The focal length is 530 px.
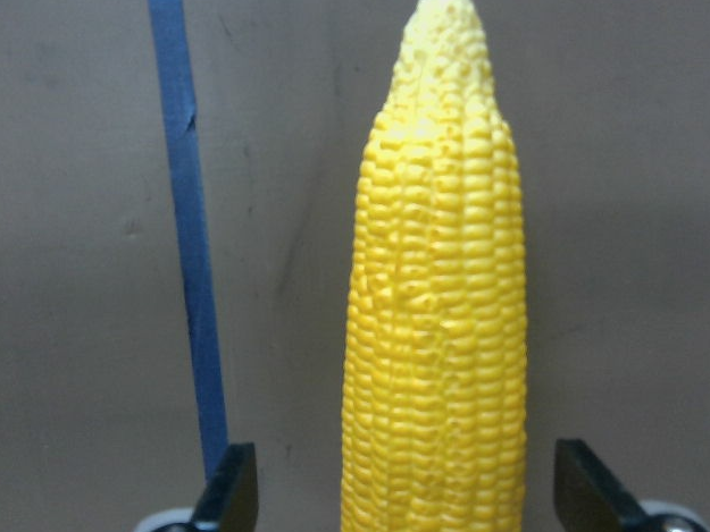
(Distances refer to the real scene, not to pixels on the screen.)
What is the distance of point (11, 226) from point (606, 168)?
189 millimetres

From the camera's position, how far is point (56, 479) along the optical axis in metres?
0.195

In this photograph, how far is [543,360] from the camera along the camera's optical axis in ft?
0.543

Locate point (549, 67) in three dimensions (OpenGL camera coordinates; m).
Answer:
(0.055, 0.056, -0.147)

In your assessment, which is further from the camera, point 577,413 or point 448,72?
point 577,413

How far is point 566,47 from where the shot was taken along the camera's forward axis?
146mm

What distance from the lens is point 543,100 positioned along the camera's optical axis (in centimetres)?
14.9

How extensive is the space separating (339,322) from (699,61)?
0.128m

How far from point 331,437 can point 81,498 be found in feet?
0.325

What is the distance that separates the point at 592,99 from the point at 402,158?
0.216ft

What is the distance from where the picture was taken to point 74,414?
18.8cm

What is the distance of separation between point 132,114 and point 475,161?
108 mm

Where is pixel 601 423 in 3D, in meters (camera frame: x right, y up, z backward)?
(0.079, -0.051, -0.168)

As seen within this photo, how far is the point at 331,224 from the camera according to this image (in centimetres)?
16.4

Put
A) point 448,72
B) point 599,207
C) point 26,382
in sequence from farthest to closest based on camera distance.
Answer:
point 26,382 > point 599,207 > point 448,72

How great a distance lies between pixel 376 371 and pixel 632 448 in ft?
0.326

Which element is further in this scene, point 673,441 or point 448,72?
point 673,441

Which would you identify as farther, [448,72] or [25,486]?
[25,486]

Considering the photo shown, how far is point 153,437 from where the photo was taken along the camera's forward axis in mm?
187

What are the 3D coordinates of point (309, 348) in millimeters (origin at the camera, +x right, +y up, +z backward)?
(-15, -27, -173)

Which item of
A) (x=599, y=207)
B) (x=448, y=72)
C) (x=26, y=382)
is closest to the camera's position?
(x=448, y=72)

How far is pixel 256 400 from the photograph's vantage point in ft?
0.588

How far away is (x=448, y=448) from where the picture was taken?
0.410 feet
